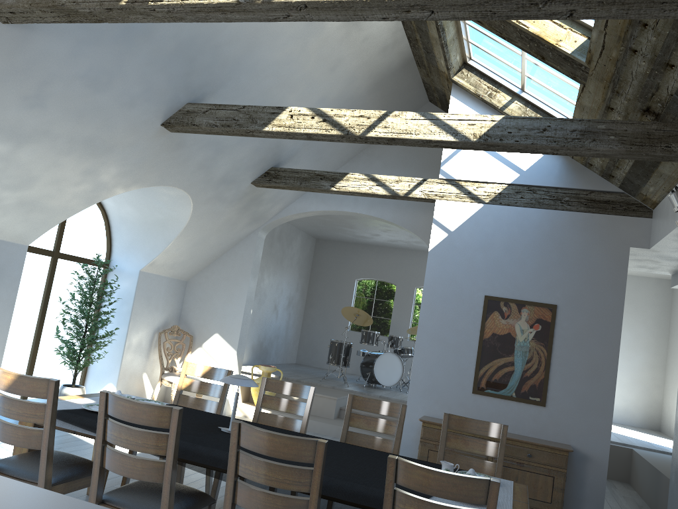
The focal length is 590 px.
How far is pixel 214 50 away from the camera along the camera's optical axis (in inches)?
200

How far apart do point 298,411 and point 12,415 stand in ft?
7.04

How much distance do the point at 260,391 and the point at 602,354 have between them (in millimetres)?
3473

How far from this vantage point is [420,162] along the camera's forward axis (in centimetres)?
811

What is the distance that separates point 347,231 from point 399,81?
514 centimetres

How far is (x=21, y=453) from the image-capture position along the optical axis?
340 cm

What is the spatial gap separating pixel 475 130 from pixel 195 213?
391 cm

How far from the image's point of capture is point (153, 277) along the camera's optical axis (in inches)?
317

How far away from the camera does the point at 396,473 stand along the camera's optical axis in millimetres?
2484

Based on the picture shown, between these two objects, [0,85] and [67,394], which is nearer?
[0,85]

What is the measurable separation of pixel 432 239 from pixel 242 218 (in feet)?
9.29

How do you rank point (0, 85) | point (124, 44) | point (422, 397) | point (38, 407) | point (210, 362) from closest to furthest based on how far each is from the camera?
point (38, 407)
point (0, 85)
point (124, 44)
point (422, 397)
point (210, 362)

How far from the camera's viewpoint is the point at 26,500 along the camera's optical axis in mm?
1683

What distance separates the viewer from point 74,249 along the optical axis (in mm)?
7315

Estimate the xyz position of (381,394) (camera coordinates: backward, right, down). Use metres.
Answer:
(-9.83, 0.72, 2.33)

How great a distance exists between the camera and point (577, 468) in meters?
5.80

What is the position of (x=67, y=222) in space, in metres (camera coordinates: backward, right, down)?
(-7.15, -3.31, -0.39)

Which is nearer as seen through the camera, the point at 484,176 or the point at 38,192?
the point at 38,192

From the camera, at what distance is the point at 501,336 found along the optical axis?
6.21m

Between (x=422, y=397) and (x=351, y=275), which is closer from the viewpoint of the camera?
(x=422, y=397)

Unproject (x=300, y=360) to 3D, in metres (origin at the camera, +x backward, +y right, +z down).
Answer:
(-13.55, -0.88, 2.44)

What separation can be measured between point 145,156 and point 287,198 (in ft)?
9.18

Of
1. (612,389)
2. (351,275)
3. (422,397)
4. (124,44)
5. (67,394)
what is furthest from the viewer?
(351,275)
